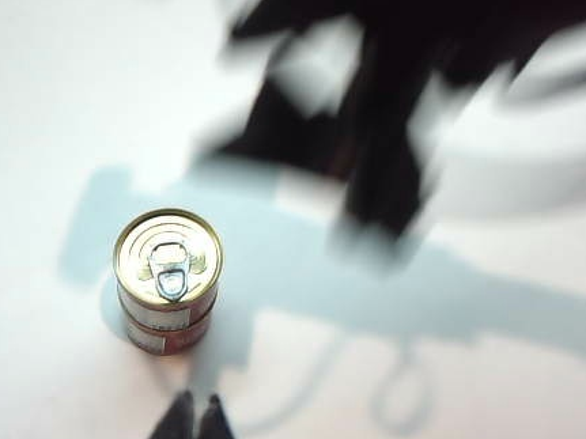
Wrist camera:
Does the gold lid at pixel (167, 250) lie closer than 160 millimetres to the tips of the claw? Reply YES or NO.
NO.
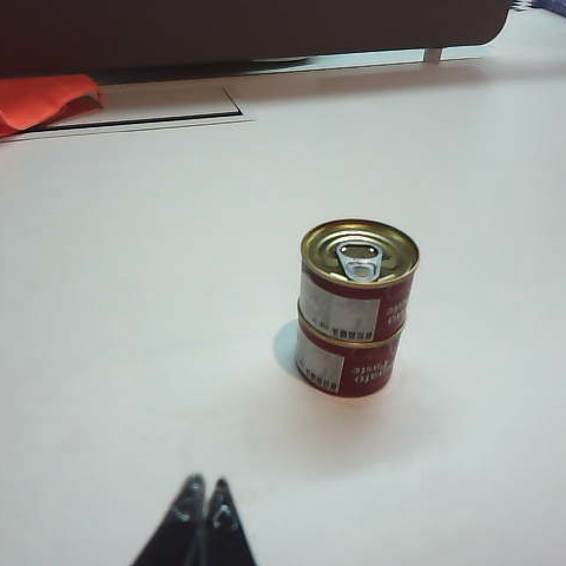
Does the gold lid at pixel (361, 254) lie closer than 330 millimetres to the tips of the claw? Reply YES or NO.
YES.
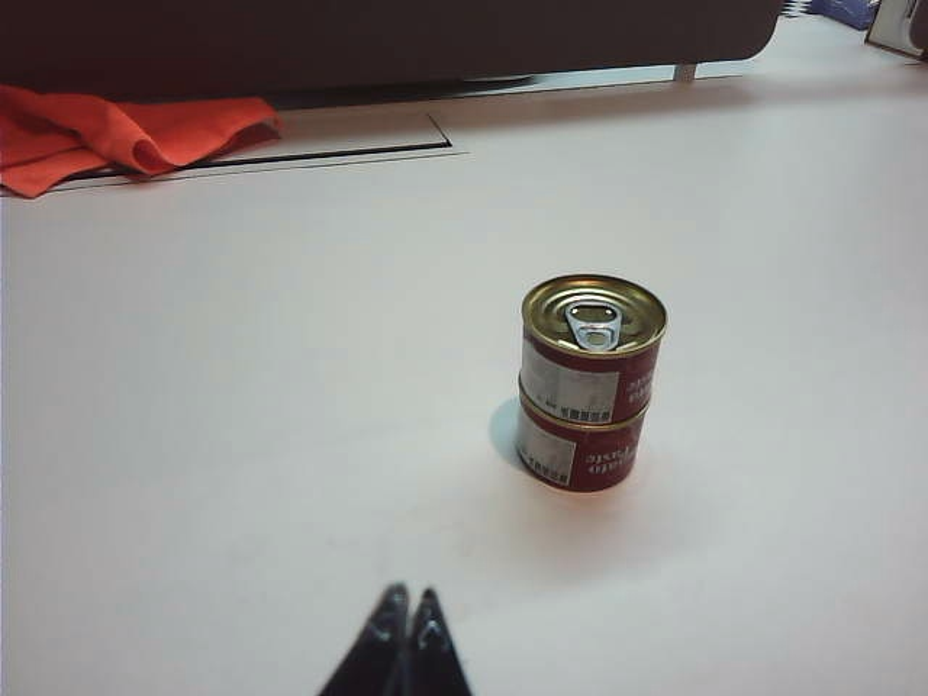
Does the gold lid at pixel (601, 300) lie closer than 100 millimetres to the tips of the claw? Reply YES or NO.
NO.
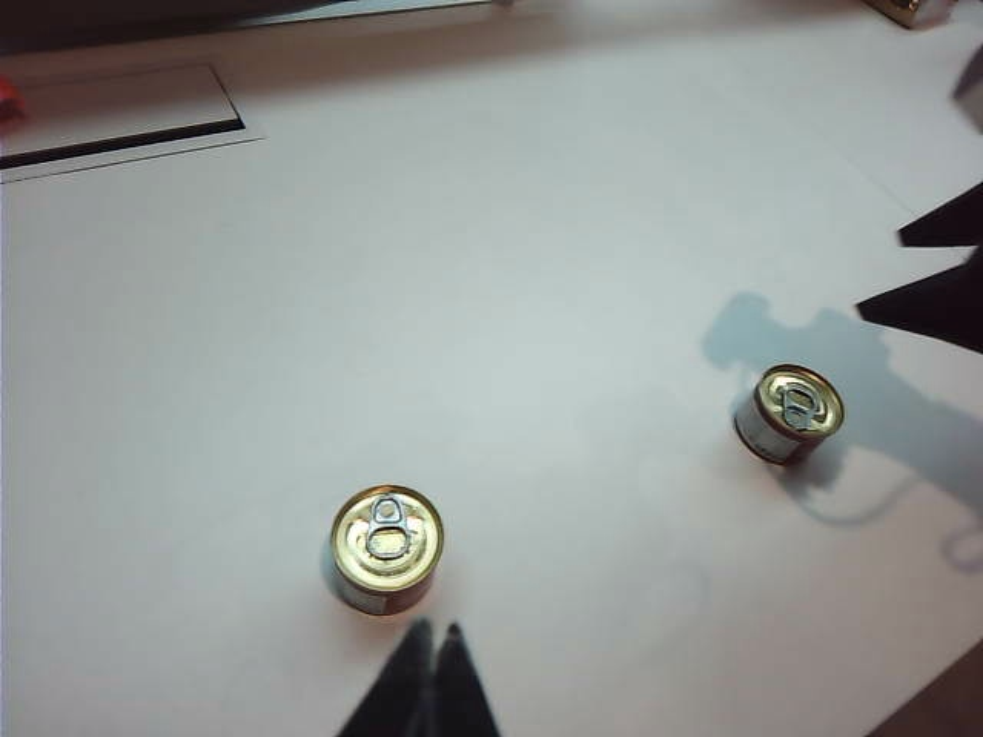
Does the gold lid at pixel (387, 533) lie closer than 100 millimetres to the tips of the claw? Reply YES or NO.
NO.
